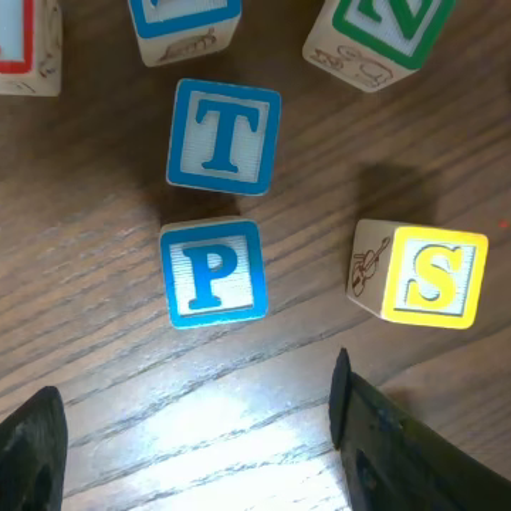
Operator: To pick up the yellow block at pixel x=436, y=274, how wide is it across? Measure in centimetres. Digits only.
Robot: 2.9
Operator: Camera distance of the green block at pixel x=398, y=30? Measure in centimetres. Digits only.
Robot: 12.8
